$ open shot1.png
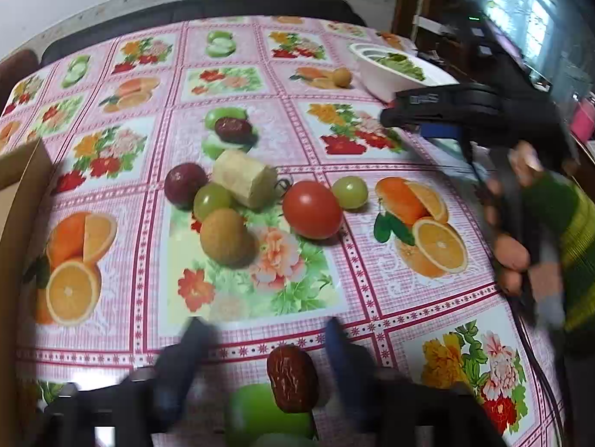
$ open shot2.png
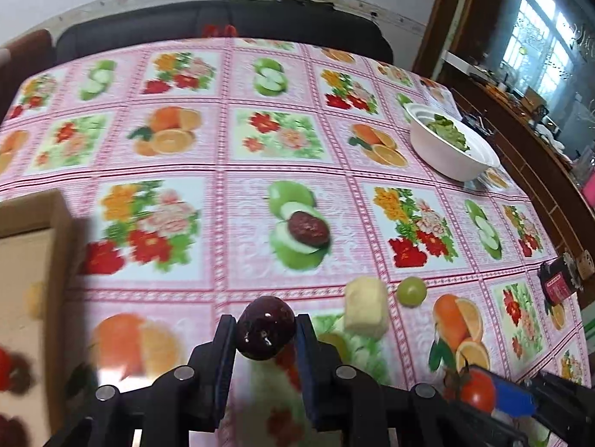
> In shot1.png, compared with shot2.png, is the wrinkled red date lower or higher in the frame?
lower
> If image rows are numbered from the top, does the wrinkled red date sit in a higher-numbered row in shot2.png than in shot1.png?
no
